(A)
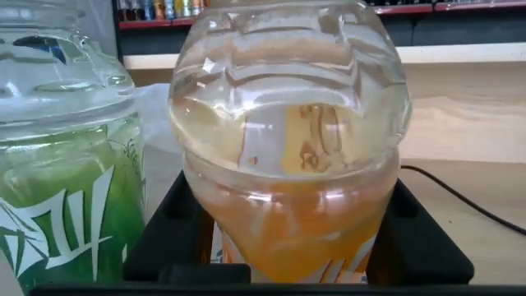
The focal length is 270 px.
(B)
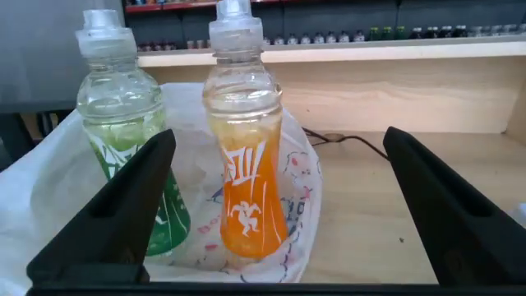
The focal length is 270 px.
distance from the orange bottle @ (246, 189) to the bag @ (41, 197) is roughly 0.159 meters
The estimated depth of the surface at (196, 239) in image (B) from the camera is 0.300 meters.
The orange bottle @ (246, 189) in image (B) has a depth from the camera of 0.225 meters.
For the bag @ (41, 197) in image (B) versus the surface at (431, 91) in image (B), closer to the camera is the bag @ (41, 197) in image (B).
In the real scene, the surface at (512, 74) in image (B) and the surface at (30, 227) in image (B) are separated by 0.707 meters, point to point.
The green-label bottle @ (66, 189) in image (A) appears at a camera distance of 0.102 meters.
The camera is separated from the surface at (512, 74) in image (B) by 0.482 meters.
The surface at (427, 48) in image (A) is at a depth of 0.294 meters.
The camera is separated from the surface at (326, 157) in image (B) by 0.477 meters.
